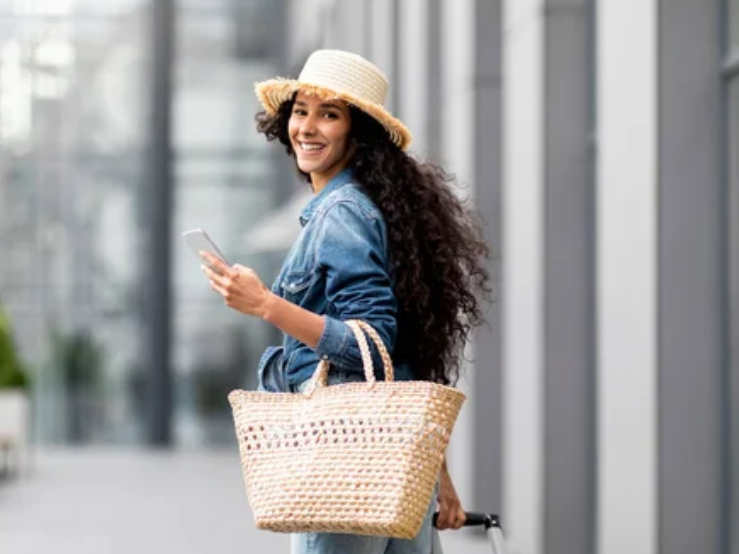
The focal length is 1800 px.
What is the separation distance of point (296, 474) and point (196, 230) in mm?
528

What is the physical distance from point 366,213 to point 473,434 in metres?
10.1

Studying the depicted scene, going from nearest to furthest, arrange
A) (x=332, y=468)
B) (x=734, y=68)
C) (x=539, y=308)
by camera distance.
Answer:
1. (x=332, y=468)
2. (x=734, y=68)
3. (x=539, y=308)

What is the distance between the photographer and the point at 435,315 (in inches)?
154

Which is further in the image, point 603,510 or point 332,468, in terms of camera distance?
point 603,510

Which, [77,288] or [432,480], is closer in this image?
[432,480]

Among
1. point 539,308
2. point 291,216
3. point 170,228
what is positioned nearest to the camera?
point 539,308

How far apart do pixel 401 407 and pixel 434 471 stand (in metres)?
0.14

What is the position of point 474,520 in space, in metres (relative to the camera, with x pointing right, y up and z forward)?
(0.23, -0.52, 3.87)

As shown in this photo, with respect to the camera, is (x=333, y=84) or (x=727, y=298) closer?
(x=333, y=84)

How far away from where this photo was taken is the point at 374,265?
3.79 m

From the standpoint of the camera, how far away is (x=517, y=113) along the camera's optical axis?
478 inches

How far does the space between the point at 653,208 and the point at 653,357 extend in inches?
27.8

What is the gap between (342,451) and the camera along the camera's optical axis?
11.5 feet

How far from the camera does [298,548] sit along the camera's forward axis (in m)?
3.83

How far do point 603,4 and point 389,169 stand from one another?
608cm

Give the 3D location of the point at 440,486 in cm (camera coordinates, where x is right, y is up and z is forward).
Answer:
(16, -46, 399)

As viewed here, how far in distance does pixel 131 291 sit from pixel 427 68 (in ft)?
53.1

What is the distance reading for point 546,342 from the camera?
11.3 m

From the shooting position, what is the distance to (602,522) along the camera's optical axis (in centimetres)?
957

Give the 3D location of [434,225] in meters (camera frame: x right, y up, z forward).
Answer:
(0.14, 0.11, 3.95)

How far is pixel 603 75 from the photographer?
381 inches

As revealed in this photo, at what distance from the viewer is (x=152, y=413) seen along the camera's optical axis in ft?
103
